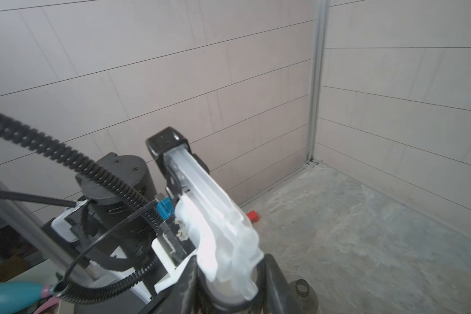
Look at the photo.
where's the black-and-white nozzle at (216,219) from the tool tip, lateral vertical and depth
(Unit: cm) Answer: left by 0.6, up by 3.2 and back by 0.5
